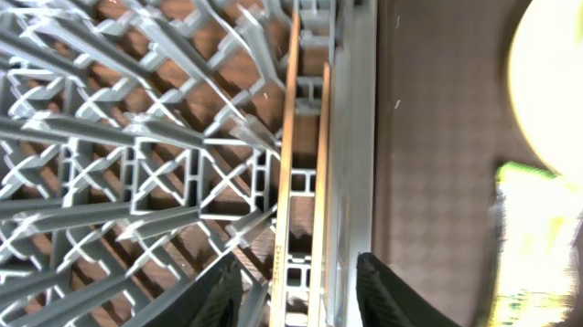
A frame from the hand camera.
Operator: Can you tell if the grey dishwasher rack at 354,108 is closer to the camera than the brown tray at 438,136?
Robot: yes
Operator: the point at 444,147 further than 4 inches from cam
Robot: yes
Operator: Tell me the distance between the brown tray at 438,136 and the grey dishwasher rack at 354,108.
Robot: 4.8 inches
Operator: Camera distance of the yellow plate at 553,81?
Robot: 8.3 inches
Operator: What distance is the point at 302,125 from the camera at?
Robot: 8.6 inches
